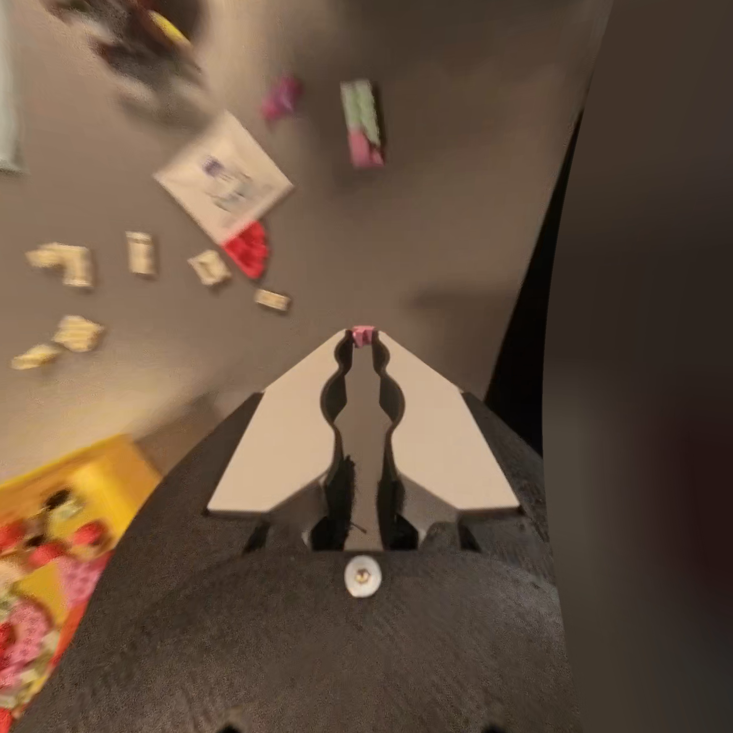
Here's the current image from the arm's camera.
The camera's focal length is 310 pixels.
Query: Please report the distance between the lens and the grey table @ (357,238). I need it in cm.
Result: 18.8 cm
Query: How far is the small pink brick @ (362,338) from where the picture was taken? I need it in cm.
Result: 15.0 cm
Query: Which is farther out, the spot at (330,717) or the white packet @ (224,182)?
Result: The white packet @ (224,182)
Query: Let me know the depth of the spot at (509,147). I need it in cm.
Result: 18.8 cm
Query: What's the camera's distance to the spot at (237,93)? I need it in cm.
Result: 17.3 cm
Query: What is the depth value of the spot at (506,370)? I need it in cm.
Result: 20.7 cm
